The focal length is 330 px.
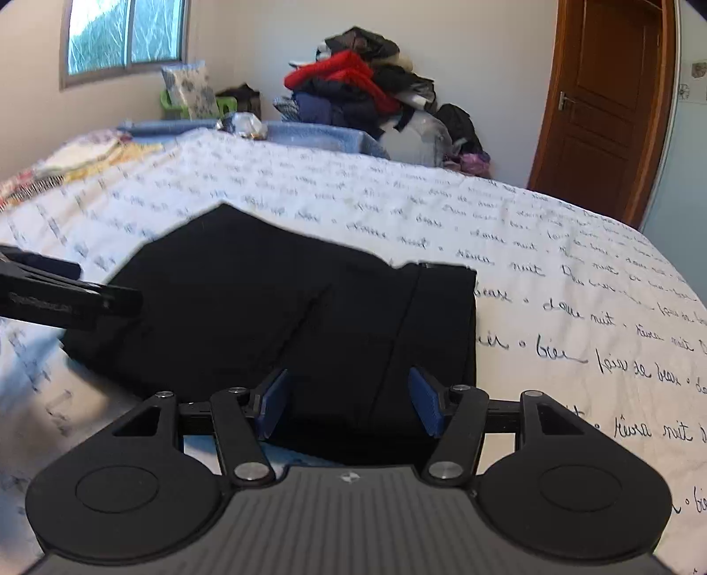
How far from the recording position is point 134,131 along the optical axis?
1153 millimetres

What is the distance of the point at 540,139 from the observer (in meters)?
1.820

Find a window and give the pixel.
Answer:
[123,31]

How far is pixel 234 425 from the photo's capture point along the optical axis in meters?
0.074

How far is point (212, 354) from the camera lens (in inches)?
6.81

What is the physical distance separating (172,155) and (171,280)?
1.868ft

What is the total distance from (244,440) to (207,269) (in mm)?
201

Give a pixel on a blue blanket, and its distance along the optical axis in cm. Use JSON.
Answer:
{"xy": [318, 133], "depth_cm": 96.7}

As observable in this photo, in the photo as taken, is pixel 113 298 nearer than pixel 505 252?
Yes

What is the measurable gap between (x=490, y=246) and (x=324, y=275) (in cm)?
22.3

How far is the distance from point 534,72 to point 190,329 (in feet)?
8.074

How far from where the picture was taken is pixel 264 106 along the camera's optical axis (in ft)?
7.879

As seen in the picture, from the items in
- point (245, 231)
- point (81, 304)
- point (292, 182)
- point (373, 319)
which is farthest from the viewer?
point (292, 182)

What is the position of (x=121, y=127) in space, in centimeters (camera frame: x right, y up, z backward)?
(-117.1, 86.5, -120.0)

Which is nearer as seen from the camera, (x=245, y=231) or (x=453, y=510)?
(x=453, y=510)

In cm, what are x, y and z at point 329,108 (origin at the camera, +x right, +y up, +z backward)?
(-12.8, 102.0, -156.5)

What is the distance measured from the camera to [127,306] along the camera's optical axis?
169mm

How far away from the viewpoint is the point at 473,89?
1.818 meters

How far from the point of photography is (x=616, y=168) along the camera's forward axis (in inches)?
64.01
